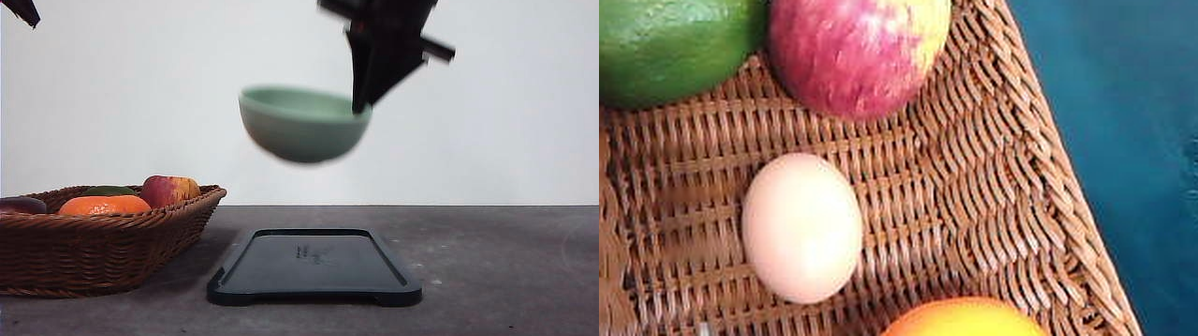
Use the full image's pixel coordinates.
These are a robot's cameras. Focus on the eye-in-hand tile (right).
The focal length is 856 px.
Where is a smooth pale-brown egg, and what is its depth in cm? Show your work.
Position in the image: (800, 227)
Edges: (802, 153), (802, 304)
Apparent size = 304 - 153 = 151 px
Physical size: about 5.7 cm
Distance = focal length * physical size / apparent size = 856 * 5.7 / 151 = 32.3 cm
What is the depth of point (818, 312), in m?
0.334
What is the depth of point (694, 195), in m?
0.339
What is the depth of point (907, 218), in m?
0.361
